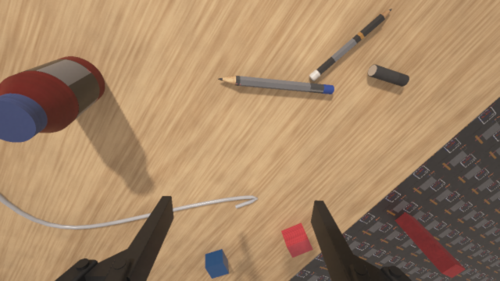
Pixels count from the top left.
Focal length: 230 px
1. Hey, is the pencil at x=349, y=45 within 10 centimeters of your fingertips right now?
No
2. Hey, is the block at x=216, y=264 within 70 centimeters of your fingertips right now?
Yes
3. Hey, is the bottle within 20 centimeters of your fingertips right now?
Yes
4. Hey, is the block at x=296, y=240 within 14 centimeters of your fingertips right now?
No
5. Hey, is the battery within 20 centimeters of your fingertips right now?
No
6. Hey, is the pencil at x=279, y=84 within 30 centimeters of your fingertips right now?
Yes
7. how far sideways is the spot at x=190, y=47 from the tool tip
Something like 5.5 centimeters to the left.
